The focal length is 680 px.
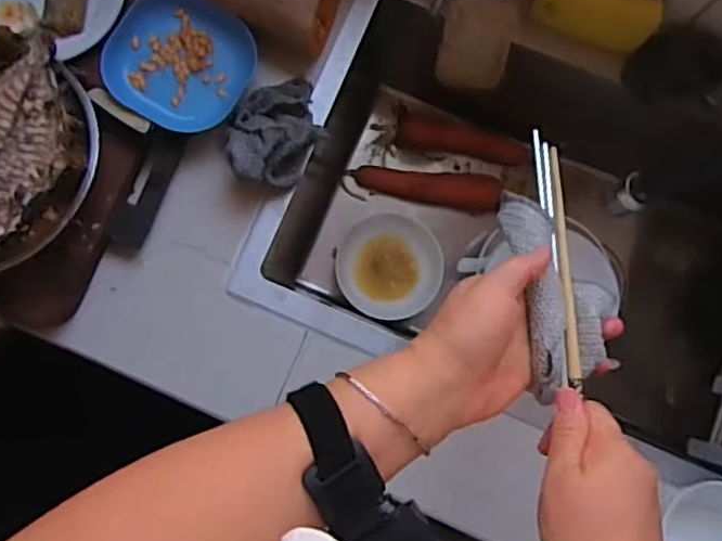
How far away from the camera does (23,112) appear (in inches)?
23.67

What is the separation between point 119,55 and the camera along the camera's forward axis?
24.68 inches

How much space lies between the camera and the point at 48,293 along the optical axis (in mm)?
618

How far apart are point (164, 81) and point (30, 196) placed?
0.542ft

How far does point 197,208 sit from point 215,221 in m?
0.022

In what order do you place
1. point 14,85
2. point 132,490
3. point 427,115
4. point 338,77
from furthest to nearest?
point 427,115 → point 338,77 → point 14,85 → point 132,490

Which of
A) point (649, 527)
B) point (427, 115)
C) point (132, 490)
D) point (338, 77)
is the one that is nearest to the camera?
point (132, 490)

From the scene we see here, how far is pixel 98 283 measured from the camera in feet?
2.128

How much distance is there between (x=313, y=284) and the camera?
0.888 m

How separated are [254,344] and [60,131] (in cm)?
26.8

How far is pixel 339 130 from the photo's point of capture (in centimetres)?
84.3

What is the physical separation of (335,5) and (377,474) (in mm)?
484

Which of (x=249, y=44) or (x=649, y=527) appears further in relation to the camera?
(x=249, y=44)

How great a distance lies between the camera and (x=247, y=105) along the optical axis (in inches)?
25.11

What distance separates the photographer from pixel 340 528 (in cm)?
36.3

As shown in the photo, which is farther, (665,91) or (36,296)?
(665,91)

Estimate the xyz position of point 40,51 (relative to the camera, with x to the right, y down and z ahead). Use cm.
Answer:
(-30.0, -20.5, 60.2)

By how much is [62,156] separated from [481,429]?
46.8 centimetres

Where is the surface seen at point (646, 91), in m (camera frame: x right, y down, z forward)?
(0.289, -0.185, 0.697)

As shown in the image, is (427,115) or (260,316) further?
(427,115)

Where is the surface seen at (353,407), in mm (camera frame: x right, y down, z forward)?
(-5, 69, 367)

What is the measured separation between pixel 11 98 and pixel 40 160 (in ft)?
0.225

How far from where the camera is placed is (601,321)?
0.444 m
